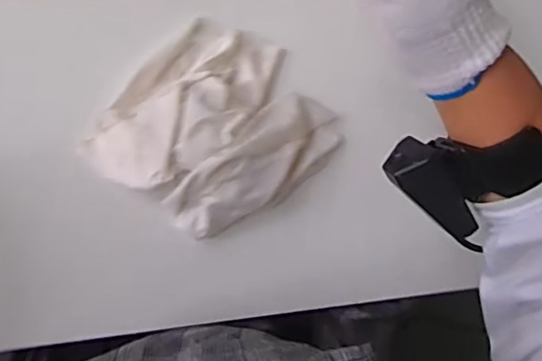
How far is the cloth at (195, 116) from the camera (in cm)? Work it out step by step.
Edge pixels: (129, 187), (274, 44)
Physical size ≈ 16.3 cm
Size in the image = √((274 − 129)² + (187 − 44)²) = 204 px
Focal length ≈ 550 px
Distance = focal length × physical size / size in the image = 550 × 16.3 / 204 = 43.9 cm
